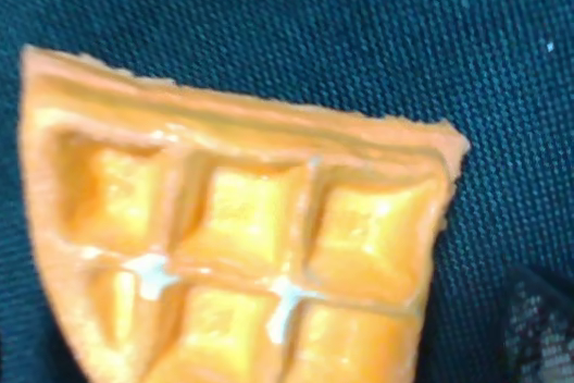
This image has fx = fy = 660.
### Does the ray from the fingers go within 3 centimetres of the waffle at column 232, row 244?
Yes

